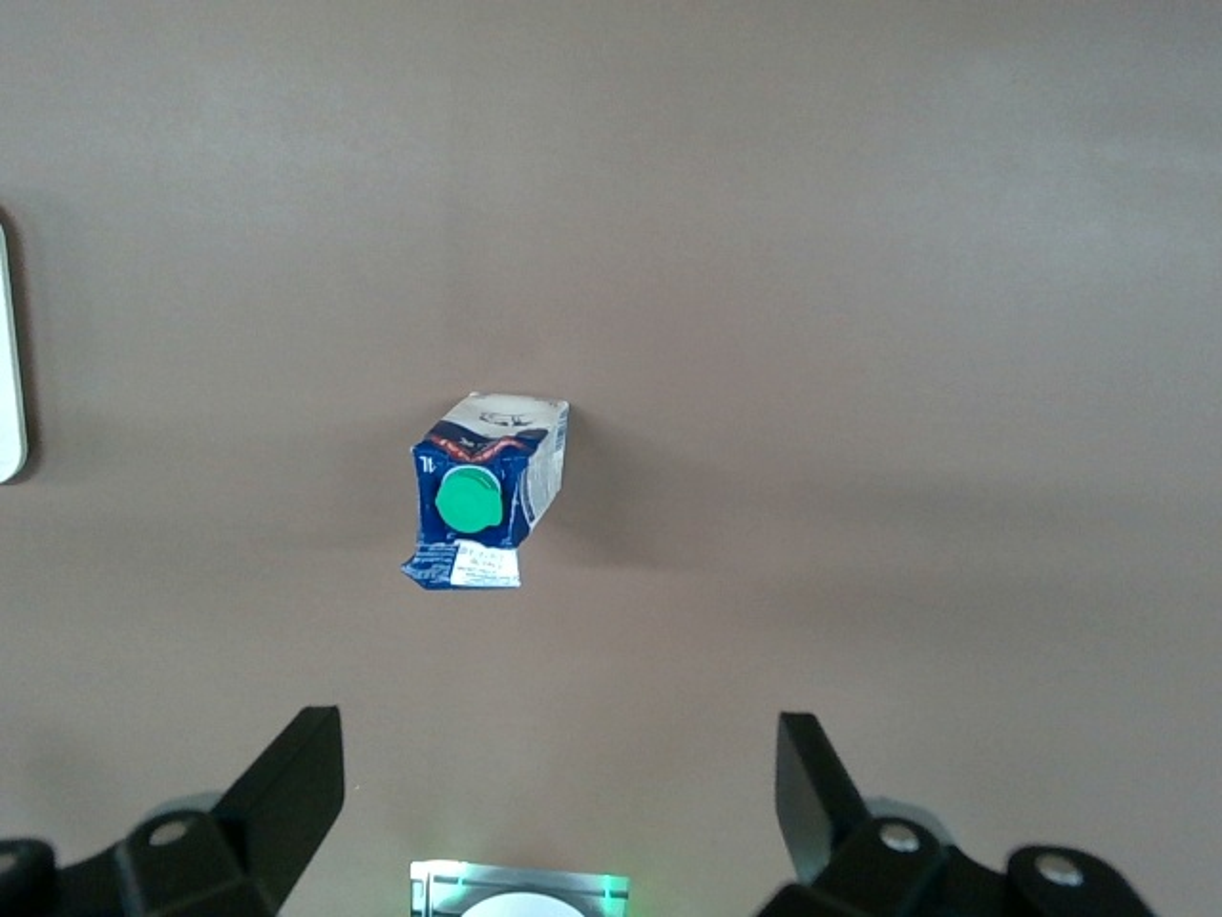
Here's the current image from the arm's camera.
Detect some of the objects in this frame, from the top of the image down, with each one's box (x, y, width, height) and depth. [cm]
- white plastic object: [0, 227, 27, 254]; 55.4 cm
- blue milk carton: [403, 394, 166, 194]; 36.9 cm

